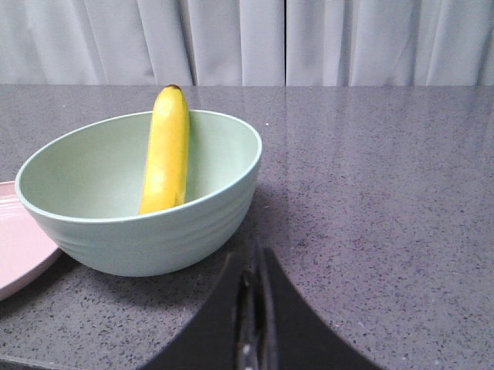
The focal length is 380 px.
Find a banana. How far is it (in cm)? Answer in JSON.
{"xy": [166, 154], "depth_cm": 35.4}
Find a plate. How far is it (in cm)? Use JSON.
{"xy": [19, 255], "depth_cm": 36.3}
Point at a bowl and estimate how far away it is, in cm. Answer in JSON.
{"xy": [147, 245], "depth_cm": 25.9}
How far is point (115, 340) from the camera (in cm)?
27.9
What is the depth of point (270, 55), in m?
0.76
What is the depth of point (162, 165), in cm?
34.8
